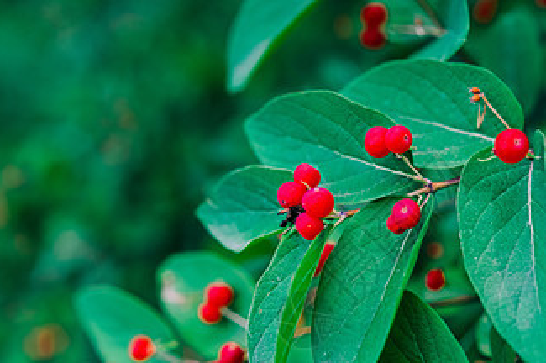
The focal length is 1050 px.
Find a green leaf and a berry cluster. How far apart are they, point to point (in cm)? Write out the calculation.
Green leaf: pixel (513, 251), depth ≈ 23.8 cm
Berry cluster: pixel (306, 200), depth ≈ 25.4 cm
Difference across the image ≈ 4.9 cm
Depth difference = 25.4 - 23.8 = 1.6 cm
Total distance = sqrt(difference across the image^2 + depth difference^2) = sqrt(4.9^2 + 1.6^2) = 5.2 cm
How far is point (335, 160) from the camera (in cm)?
27.3
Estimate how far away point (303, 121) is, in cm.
27.9
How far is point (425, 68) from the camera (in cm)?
27.2
